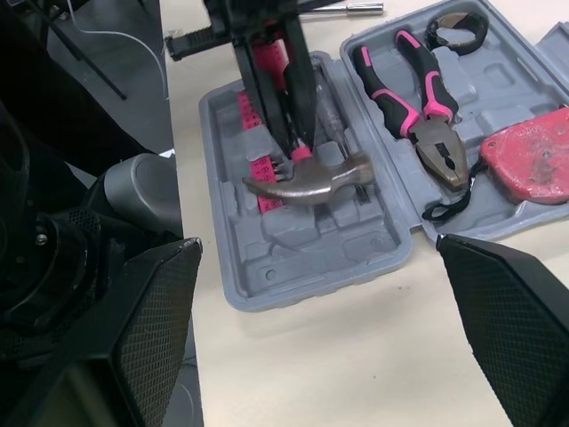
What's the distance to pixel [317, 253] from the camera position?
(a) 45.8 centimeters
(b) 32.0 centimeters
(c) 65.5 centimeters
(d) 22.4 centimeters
(d) 22.4 centimeters
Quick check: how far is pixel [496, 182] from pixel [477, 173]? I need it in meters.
0.012 meters
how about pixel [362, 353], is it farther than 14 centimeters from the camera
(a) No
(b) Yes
(b) Yes
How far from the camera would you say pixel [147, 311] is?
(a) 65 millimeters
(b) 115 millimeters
(a) 65 millimeters
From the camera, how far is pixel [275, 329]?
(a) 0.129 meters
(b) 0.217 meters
(b) 0.217 meters
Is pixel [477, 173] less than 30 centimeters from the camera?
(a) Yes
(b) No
(a) Yes
